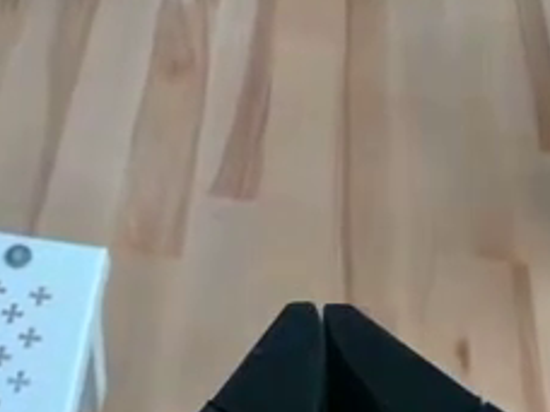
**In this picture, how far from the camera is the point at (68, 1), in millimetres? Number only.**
571

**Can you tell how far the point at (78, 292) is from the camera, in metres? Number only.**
0.279

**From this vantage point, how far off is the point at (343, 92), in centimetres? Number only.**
56.4

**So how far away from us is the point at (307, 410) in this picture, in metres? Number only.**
0.073

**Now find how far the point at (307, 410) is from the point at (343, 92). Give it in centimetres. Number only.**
50.4

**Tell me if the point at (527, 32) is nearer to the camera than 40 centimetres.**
No.

